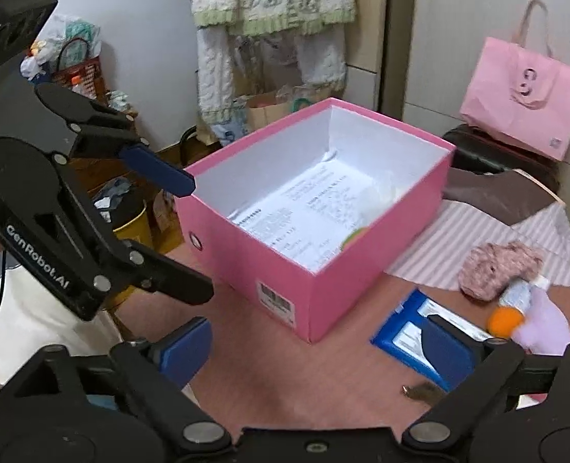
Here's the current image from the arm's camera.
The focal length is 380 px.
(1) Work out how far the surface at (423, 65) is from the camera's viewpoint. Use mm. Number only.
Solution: 1072
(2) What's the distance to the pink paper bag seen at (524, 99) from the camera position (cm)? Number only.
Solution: 81.1
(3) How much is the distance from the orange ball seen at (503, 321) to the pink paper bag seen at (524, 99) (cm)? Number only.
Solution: 75.9
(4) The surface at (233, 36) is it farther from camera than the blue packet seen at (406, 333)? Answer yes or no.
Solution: yes
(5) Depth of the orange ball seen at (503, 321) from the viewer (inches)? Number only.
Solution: 13.1
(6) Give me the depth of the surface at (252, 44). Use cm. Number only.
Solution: 160.8
